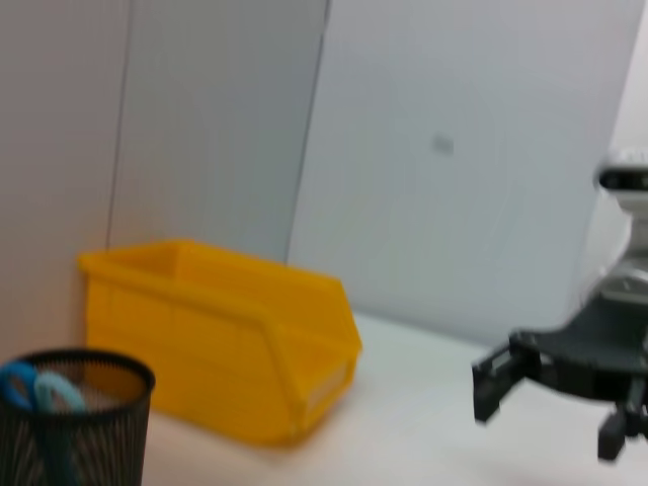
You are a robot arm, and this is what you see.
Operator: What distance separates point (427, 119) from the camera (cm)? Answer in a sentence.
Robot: Measured from the camera, point (427, 119) is 83.8 centimeters away.
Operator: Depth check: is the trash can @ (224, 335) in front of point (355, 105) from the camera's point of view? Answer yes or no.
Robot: yes
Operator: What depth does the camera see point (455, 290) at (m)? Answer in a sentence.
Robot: Point (455, 290) is at a depth of 0.857 meters.
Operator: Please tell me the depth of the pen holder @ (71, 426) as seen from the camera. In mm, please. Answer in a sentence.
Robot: The distance between the lens and the pen holder @ (71, 426) is 298 millimeters.
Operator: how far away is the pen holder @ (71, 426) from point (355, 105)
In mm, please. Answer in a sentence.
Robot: The estimated distance from the pen holder @ (71, 426) to point (355, 105) is 657 millimeters.
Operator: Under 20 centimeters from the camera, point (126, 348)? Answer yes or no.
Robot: no
